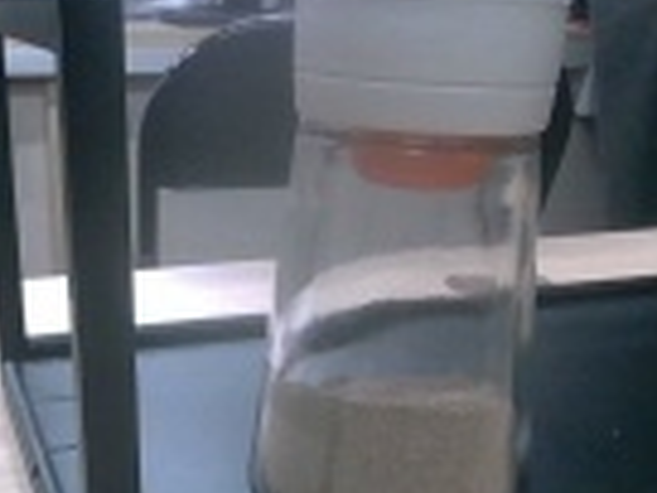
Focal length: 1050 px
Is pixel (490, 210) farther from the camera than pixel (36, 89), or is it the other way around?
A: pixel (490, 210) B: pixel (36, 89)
B: pixel (36, 89)
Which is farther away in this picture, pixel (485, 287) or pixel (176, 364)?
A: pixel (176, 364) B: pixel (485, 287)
A: pixel (176, 364)
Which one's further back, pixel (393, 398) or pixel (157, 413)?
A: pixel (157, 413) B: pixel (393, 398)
A: pixel (157, 413)
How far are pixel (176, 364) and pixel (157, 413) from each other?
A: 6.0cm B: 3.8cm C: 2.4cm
A: 6.0cm
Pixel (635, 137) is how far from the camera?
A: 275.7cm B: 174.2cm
B: 174.2cm
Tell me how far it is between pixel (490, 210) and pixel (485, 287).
2.0cm.
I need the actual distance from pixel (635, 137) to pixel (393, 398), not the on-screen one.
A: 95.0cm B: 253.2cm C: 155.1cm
C: 155.1cm
